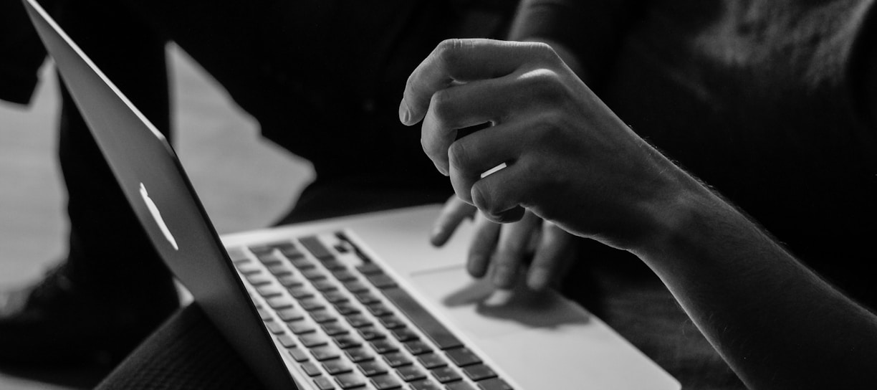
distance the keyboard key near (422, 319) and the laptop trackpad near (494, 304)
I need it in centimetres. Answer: My estimate is 6 centimetres.
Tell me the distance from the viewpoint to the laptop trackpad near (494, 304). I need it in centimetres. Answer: Depth: 83 centimetres.
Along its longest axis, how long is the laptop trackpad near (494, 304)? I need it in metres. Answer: I make the laptop trackpad near (494, 304) about 0.11 metres.
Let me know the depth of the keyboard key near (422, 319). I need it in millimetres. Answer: Looks like 792 millimetres.
